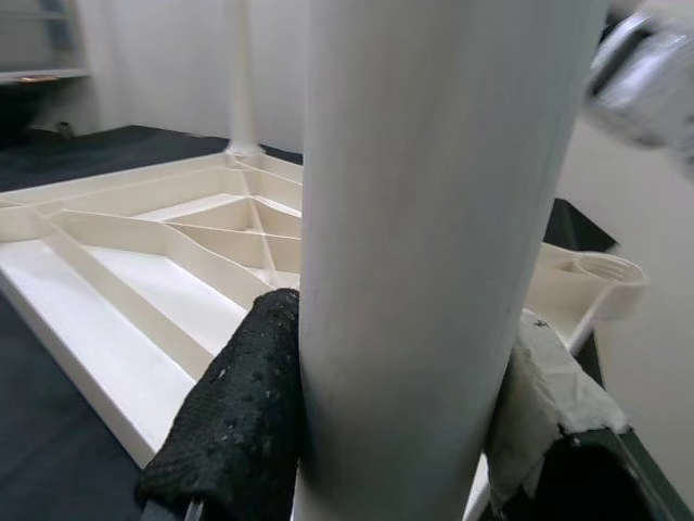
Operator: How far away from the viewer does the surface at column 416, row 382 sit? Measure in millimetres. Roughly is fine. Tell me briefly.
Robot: Depth: 61 millimeters.
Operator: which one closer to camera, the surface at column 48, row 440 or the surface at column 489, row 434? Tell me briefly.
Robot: Should be the surface at column 489, row 434.
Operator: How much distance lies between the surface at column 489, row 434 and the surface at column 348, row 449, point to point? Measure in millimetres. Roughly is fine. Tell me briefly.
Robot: Somewhere around 25 millimeters.
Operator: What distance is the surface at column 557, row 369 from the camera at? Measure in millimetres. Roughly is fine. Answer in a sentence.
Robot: It's about 67 millimeters away.
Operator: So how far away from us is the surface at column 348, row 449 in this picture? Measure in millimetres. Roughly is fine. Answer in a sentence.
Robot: The camera is 69 millimeters from the surface at column 348, row 449.
